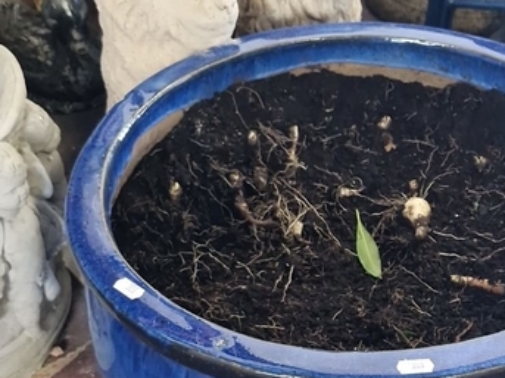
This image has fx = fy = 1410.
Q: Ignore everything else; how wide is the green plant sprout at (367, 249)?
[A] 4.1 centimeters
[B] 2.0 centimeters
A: [B] 2.0 centimeters
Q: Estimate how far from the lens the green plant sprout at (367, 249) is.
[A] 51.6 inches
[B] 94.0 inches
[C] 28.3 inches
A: [A] 51.6 inches
